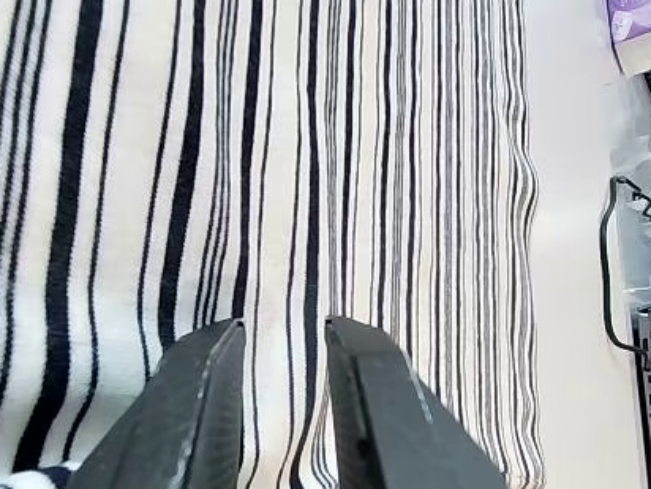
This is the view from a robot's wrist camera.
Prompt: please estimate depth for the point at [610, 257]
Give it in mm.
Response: 472 millimeters

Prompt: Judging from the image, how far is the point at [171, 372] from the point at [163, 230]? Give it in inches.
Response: 1.5 inches

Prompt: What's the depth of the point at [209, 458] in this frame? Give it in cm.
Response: 6.2 centimeters

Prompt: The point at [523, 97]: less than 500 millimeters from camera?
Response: Yes

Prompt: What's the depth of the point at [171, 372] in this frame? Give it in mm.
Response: 71 millimeters

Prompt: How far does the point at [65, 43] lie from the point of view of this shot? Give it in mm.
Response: 89 millimeters

